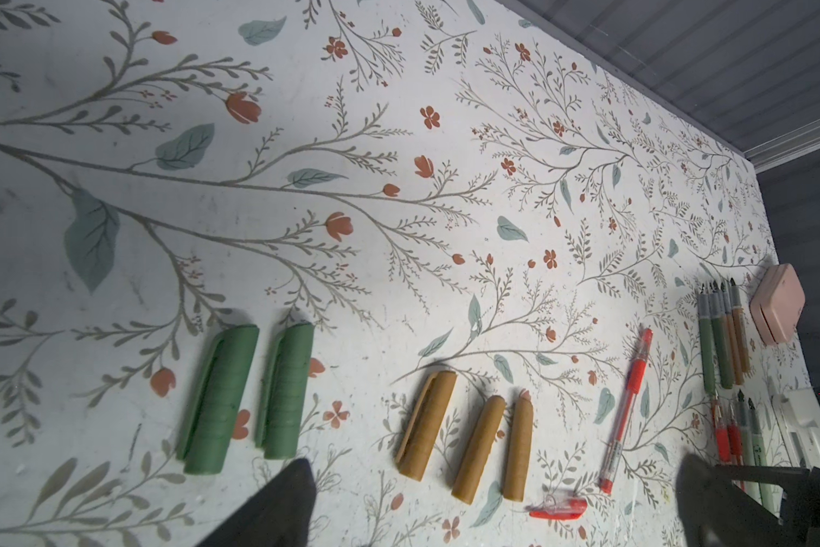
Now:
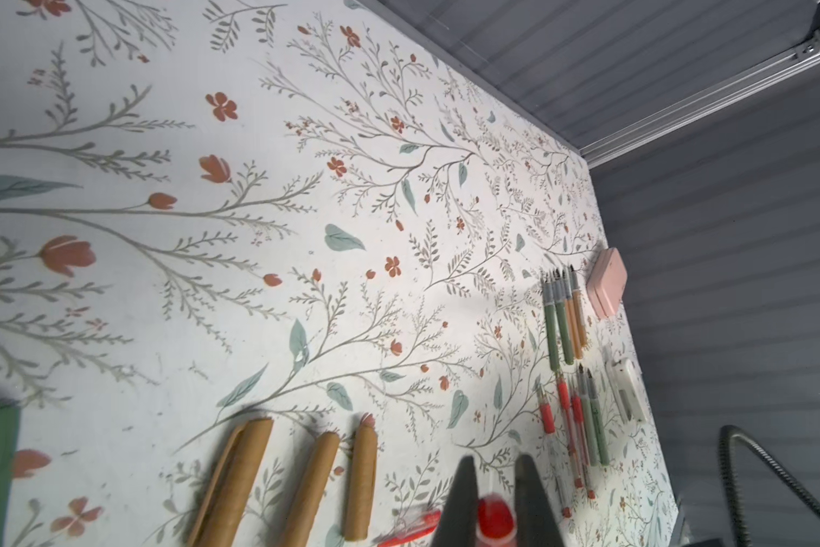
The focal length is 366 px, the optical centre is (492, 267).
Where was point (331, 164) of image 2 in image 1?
[503, 164]
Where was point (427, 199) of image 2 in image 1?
[582, 199]
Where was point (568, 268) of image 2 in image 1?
[728, 281]
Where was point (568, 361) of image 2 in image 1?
[725, 384]
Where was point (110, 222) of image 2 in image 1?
[362, 204]
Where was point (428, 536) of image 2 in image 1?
[573, 522]
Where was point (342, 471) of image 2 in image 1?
[503, 436]
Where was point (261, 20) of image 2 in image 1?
[458, 46]
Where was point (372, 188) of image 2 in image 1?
[535, 186]
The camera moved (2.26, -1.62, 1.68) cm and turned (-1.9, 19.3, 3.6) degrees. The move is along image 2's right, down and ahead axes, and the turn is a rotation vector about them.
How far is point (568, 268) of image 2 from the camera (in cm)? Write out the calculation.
Same point in image 1: (728, 281)
Lens distortion: small
Corrected for the turn = (728, 281) rotated by (1.9, -19.3, -3.6) degrees = (580, 258)
Disparity in x = 580 − 568 = 12 px
Pixels from centre = 580 − 492 = 88 px
Depth = (focal length × move right − pixels from centre × move ahead) ÷ disparity = (366 × 2.26 − 88 × 1.68) ÷ 12 = (827.16 − 147.84) ÷ 12 = 679.32 ÷ 12 = 56.6 cm
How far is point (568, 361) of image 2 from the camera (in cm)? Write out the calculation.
Same point in image 1: (725, 384)
Lens distortion: small
Corrected for the turn = (725, 384) rotated by (1.9, -19.3, -3.6) degrees = (582, 347)
Disparity in x = 582 − 568 = 14 px
Pixels from centre = 582 − 492 = 90 px
Depth = (focal length × move right − pixels from centre × move ahead) ÷ disparity = (366 × 2.26 − 90 × 1.68) ÷ 14 = (827.16 − 151.2) ÷ 14 = 675.96 ÷ 14 = 48.3 cm
